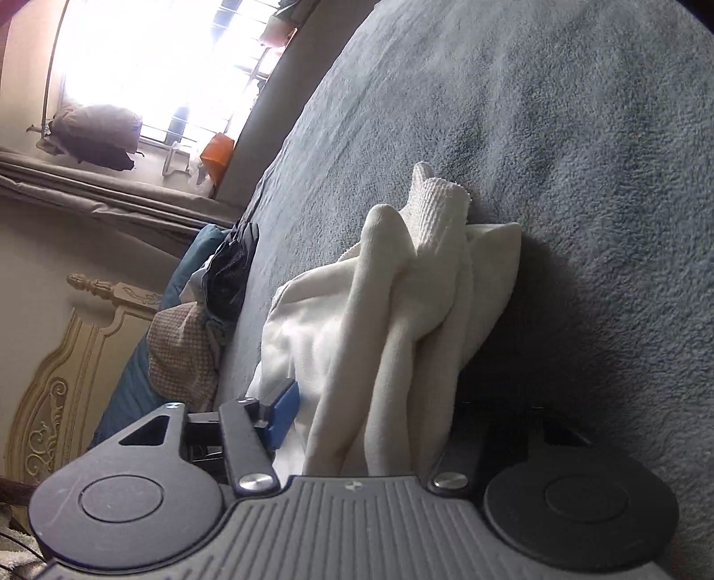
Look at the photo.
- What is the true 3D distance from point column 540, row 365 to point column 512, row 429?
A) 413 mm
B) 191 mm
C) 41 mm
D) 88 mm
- C) 41 mm
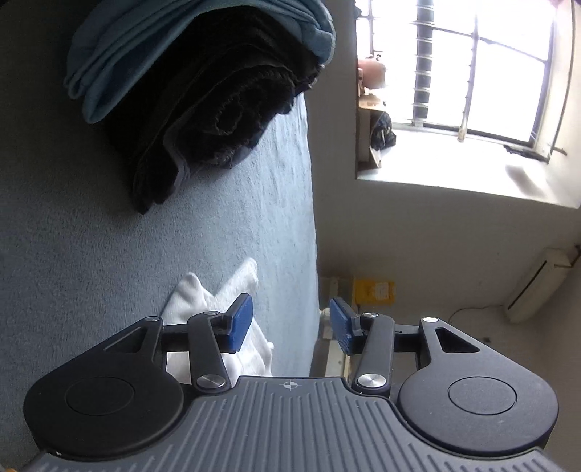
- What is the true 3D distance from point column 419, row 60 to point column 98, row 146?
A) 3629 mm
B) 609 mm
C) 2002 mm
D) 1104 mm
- C) 2002 mm
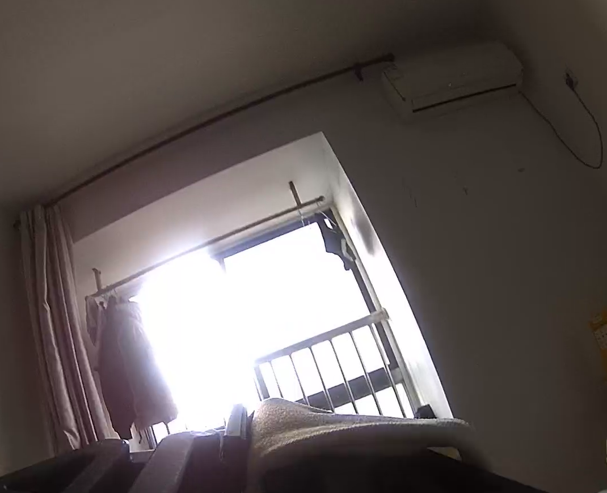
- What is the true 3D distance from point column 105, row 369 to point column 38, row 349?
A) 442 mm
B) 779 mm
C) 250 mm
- A) 442 mm
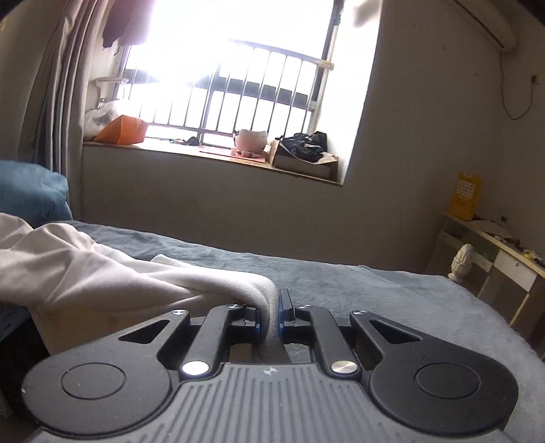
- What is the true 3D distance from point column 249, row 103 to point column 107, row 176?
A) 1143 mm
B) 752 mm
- A) 1143 mm
